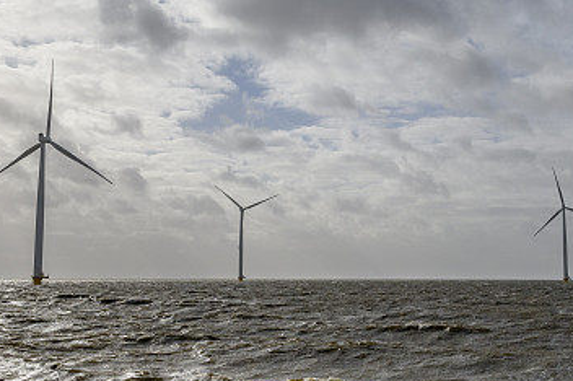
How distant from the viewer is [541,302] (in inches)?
2985

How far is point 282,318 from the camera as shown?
182ft

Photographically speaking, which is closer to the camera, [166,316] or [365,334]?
[365,334]

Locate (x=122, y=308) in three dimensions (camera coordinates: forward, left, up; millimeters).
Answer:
(76916, 15795, -11572)

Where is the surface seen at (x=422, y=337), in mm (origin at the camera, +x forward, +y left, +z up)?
(37996, -6808, -7353)

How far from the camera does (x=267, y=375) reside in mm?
27520

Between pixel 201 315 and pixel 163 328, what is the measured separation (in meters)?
11.9

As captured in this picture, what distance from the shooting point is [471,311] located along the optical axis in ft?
191

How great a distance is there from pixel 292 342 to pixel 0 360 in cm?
1304

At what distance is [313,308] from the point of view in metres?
67.9

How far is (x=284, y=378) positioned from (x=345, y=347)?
8188 mm

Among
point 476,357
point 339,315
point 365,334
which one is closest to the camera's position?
point 476,357

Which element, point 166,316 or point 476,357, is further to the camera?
point 166,316

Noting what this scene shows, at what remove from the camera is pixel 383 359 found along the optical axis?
101 ft

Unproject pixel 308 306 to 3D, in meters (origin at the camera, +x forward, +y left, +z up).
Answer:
(70.81, -2.15, -10.72)

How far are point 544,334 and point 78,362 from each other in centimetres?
2252

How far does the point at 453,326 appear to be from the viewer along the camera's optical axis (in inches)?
1668

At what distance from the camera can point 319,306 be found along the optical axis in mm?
70862

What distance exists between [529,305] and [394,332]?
32888mm

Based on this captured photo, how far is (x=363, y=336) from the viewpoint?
130 feet

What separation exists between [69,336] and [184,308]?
27.0 m

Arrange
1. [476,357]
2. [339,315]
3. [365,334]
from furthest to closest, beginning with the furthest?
[339,315] > [365,334] > [476,357]
